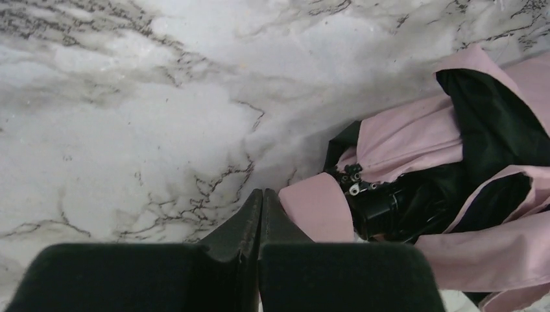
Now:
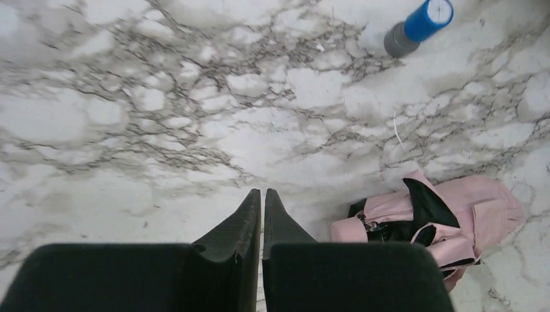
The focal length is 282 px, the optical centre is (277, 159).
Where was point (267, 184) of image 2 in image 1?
[237, 79]
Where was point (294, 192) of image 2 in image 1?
[292, 95]
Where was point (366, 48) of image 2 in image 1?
out of view
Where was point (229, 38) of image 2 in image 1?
out of view
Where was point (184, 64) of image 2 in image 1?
out of view
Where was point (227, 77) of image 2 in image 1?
out of view
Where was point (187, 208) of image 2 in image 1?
[71, 132]
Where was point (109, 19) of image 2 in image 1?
out of view
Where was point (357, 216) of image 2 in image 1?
moved
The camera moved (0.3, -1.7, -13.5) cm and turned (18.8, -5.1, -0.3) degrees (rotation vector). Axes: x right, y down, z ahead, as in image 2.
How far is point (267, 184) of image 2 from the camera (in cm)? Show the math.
In image 1: (237, 79)
Lens distortion: small
Without the rotation = (237, 79) rotated by (-18.8, 5.1, 0.3) degrees = (264, 174)
Disparity in y = 174 − 184 = -10 px
Pixels from centre = 174 − 159 = 15 px
Depth = (focal length × move down − pixels from centre × move ahead) ÷ disparity = (282 × (-1.7) − 15 × (-13.5)) ÷ (-10) = (-479.4 − (-202.5)) ÷ (-10) = -276.9 ÷ (-10) = 27.7 cm
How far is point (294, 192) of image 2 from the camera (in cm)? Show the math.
In image 1: (292, 95)
Lens distortion: small
Without the rotation = (292, 95) rotated by (-18.8, 5.1, 0.3) degrees = (317, 189)
Disparity in x = 317 − 294 = 23 px
Pixels from centre = 317 − 277 = 40 px
Depth = (focal length × move right − pixels from centre × move ahead) ÷ disparity = (282 × 0.3 − 40 × (-13.5)) ÷ 23 = (84.6 − (-540)) ÷ 23 = 624.6 ÷ 23 = 27.2 cm
